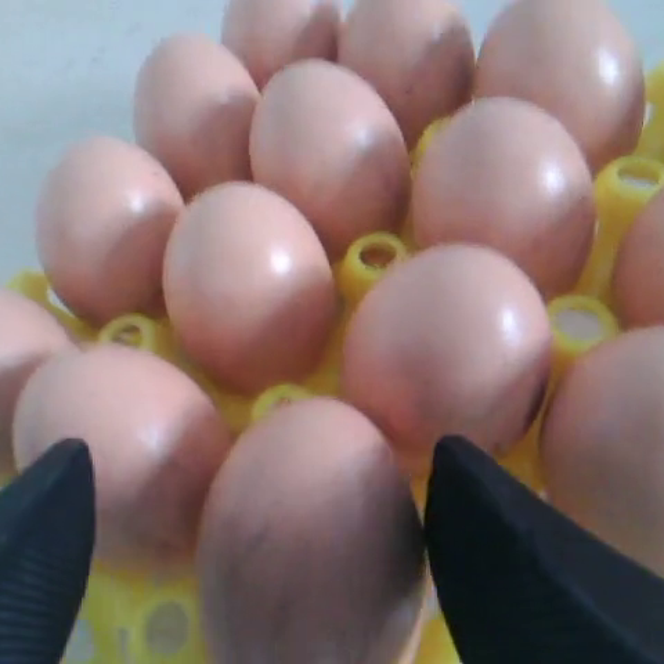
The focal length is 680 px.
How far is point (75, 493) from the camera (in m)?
0.105
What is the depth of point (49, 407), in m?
0.133
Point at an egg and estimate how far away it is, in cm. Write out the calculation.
Position in the image: (307, 554)
Edge pixels: (199, 531), (421, 531)
Apparent span = 421 - 199 = 222 px
Real span ~ 3.7 cm
Depth = focal length * real span / apparent span = 680 * 3.7 / 222 = 11.3 cm
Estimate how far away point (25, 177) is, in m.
0.296
